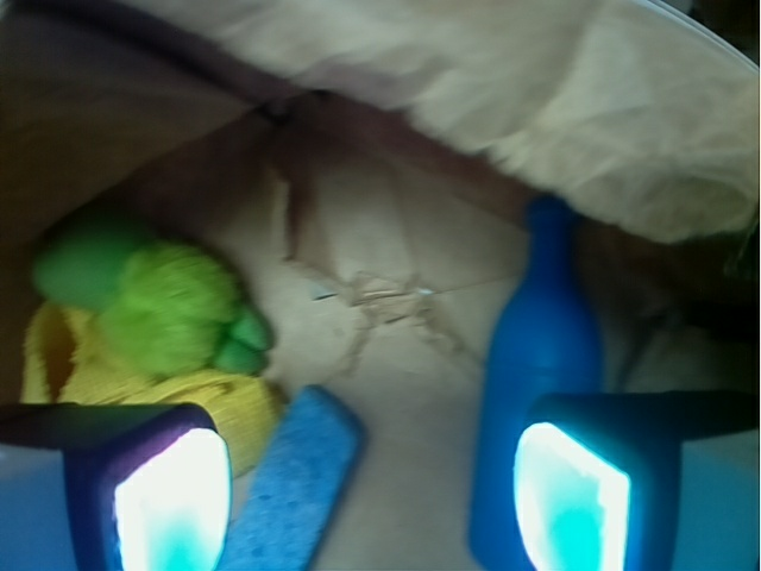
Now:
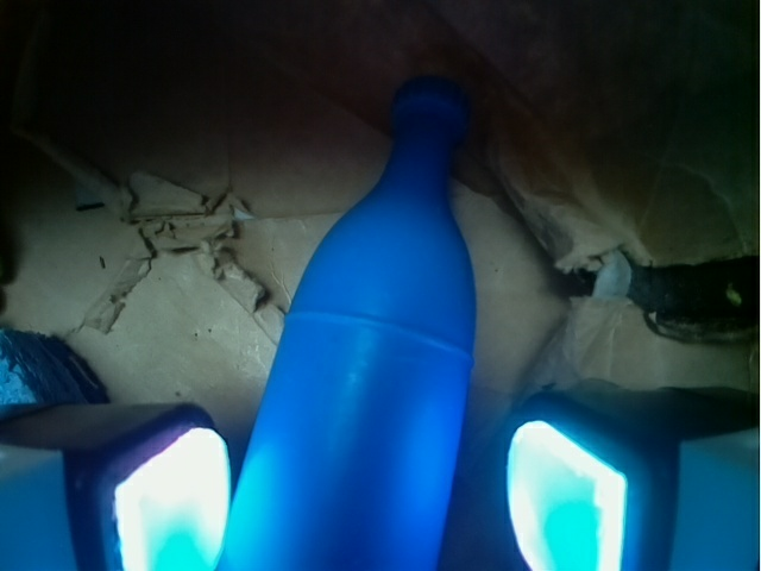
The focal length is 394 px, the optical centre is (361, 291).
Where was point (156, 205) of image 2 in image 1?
[369, 292]
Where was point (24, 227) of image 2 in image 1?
[281, 314]
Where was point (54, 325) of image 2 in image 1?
[312, 376]
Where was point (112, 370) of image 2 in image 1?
[358, 402]
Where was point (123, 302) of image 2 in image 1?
[359, 357]
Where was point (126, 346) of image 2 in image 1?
[365, 386]
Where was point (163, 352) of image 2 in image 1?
[390, 388]
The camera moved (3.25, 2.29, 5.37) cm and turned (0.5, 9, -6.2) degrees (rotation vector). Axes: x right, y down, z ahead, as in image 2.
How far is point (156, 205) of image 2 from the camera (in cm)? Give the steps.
Match in image 1: (369, 292)
Lens distortion: small
Without the rotation = (369, 292) rotated by (-0.5, -9, 6.2) degrees = (307, 293)
Shift in x = 307 - 156 = 151 px
Pixels from centre = 307 - 361 = -54 px
Depth = (focal length * move right - pixels from centre * move ahead) / shift = (394 * 3.25 - (-54) * 5.37) / 151 = (1280.5 - (-289.98)) / 151 = 1570.48 / 151 = 10.4 cm
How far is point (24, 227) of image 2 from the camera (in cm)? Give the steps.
Match in image 1: (281, 314)
Lens distortion: too large to triangulate
Estimated depth ~ 9.8 cm
